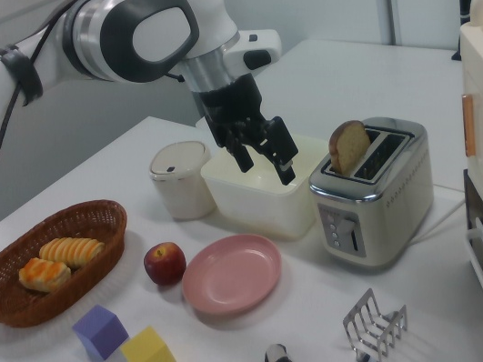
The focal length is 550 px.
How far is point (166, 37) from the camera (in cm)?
58.8
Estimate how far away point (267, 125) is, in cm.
69.6
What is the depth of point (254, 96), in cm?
71.0
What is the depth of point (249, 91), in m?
0.703
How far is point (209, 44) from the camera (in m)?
0.648
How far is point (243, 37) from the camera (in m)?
0.681
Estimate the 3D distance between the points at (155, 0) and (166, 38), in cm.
4.1
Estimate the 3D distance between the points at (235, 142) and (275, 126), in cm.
10.4
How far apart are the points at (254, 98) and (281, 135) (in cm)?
5.9
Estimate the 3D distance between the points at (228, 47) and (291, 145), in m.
0.150
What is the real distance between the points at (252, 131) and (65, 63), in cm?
24.0
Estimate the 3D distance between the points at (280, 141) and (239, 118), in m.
0.060
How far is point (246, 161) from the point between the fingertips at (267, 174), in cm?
4.5
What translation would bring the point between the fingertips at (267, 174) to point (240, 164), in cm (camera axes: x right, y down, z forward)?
-4.1, -1.4, 1.8
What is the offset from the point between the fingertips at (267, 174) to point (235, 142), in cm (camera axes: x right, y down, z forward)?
-4.6, -4.6, -1.3
